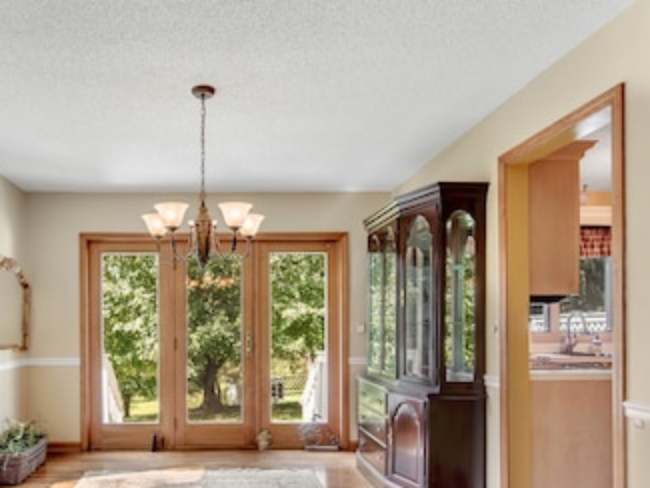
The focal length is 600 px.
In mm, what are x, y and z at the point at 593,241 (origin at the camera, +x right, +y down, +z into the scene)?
(2353, 19, 6130)

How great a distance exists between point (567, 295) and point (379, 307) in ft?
4.72

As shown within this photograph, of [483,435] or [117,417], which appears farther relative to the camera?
[117,417]

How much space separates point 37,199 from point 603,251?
209 inches

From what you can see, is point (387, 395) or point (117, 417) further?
point (117, 417)

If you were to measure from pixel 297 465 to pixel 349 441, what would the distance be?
0.83 meters

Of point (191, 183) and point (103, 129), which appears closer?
point (103, 129)

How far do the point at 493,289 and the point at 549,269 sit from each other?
339 mm

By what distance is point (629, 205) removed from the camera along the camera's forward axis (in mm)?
2891

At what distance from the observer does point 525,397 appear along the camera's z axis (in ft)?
12.5

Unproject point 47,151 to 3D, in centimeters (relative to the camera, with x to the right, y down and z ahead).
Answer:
(-207, -70, 429)

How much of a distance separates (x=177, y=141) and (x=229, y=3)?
1.85 metres

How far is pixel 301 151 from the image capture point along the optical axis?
15.4ft

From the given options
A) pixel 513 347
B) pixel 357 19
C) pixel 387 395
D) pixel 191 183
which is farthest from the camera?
pixel 191 183

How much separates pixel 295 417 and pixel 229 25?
13.9ft

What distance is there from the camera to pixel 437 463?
394 centimetres

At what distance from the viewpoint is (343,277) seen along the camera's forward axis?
609 cm

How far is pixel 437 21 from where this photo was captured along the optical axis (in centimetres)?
284

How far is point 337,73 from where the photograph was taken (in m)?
3.30

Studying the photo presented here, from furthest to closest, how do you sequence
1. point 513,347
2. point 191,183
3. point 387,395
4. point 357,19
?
point 191,183 > point 387,395 > point 513,347 > point 357,19

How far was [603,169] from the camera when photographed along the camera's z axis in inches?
217

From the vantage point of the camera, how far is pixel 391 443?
4.36 m

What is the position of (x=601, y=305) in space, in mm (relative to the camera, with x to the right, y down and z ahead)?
(2421, 595, 6051)
